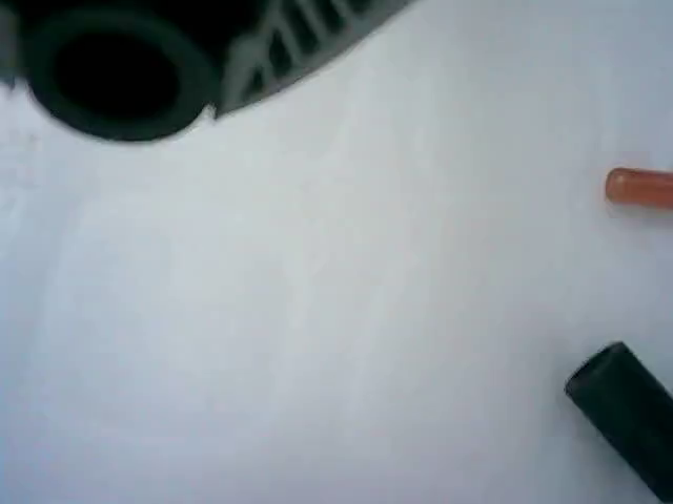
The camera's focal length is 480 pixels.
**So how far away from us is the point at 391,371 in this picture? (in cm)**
Around 26 cm.

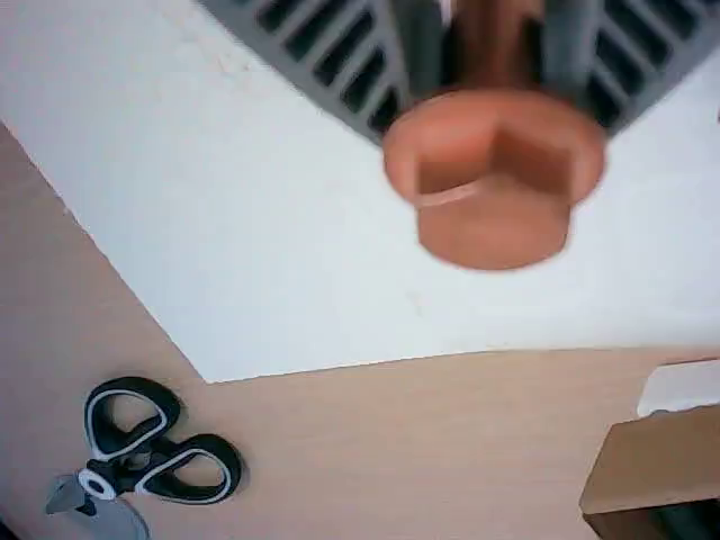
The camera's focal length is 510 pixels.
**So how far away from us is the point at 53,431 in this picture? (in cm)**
Around 23 cm.

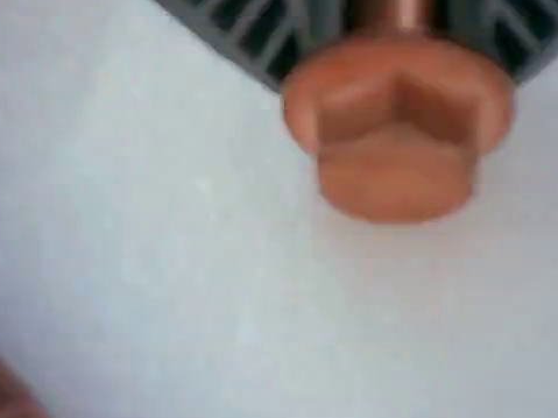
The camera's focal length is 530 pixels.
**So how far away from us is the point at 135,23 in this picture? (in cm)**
Around 11 cm.

